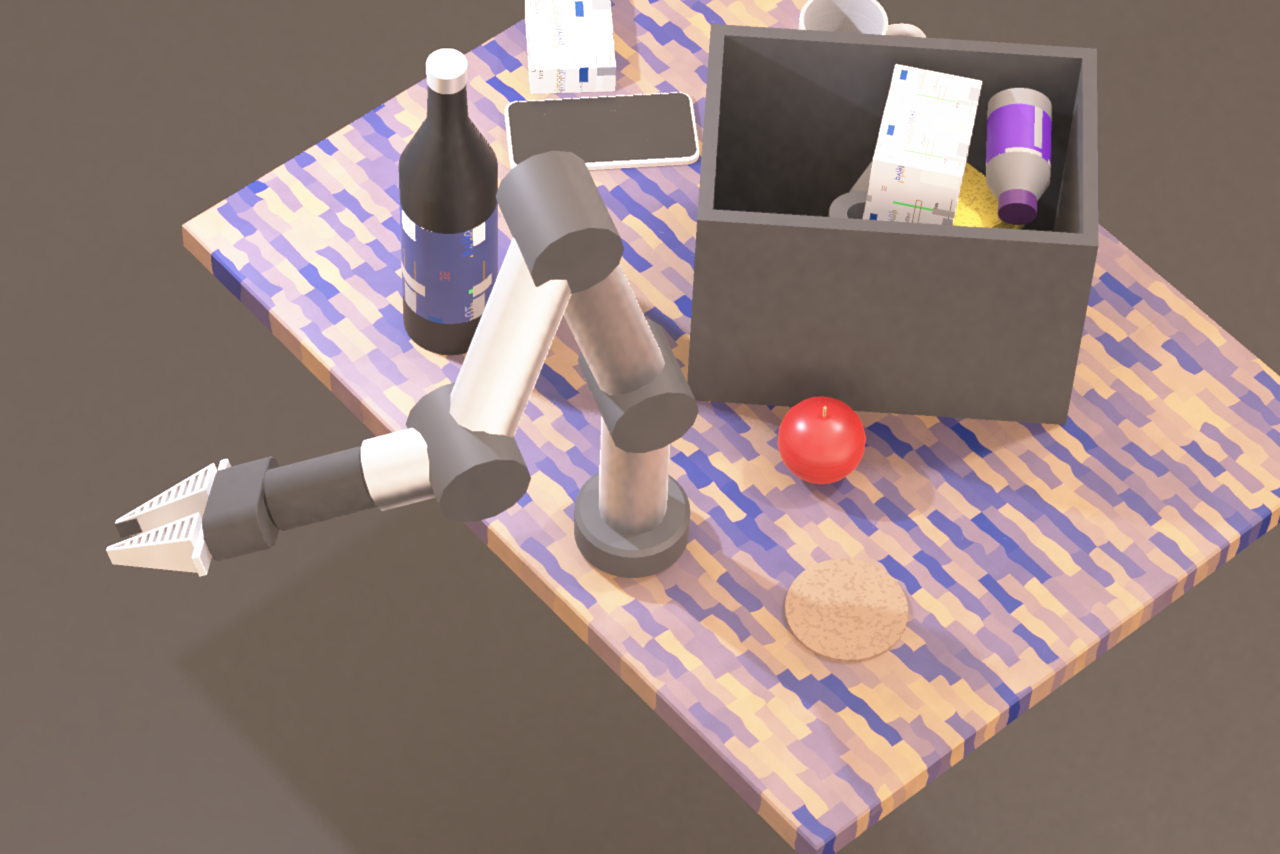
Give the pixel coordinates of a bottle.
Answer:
(1018,152)

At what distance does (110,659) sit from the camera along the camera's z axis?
12.894 feet

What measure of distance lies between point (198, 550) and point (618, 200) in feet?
2.100

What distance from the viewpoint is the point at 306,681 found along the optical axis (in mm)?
3921

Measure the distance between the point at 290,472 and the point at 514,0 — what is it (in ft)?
5.589

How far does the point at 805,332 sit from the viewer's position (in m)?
3.126

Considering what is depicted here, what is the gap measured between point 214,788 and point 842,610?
3.175 ft

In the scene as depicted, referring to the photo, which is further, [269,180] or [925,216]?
[269,180]

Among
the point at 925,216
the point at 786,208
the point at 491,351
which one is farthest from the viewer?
the point at 786,208

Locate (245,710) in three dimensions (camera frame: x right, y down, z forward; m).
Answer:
(-0.379, 0.273, 3.899)

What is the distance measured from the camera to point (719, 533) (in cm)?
312.5

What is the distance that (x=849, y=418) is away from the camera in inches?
122.98

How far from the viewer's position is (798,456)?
3118 mm

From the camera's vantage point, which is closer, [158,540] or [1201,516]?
[158,540]

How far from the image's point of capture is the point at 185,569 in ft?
9.343

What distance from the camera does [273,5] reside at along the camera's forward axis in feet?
14.626

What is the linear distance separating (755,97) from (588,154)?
20.2 cm

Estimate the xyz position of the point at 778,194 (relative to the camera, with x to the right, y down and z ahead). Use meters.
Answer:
(0.112, -0.189, 3.288)
